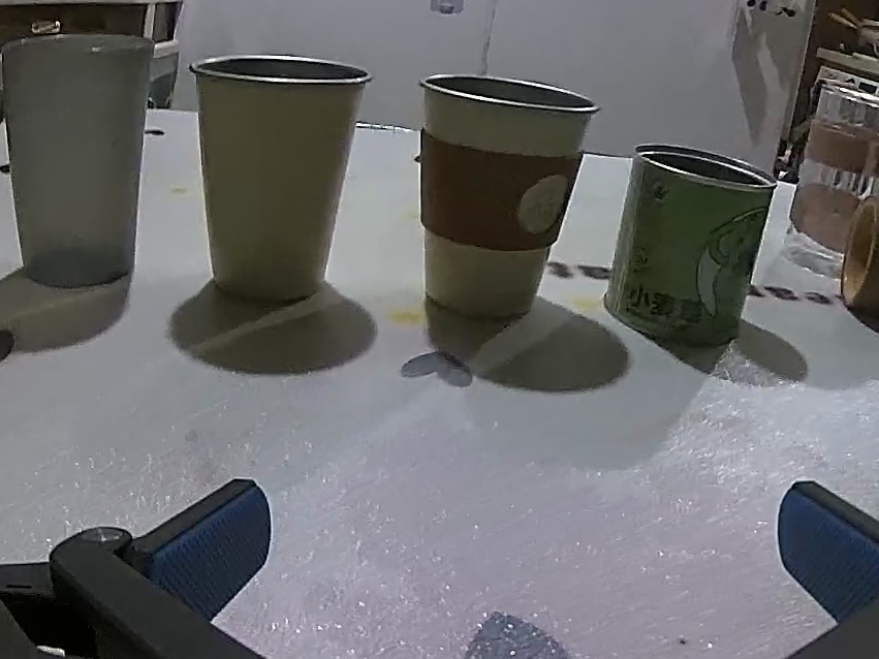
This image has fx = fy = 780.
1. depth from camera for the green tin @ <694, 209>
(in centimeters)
32.3 centimeters.
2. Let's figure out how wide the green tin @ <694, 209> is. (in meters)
0.063 meters.
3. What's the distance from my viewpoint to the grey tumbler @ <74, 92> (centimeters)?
26.7 centimeters.
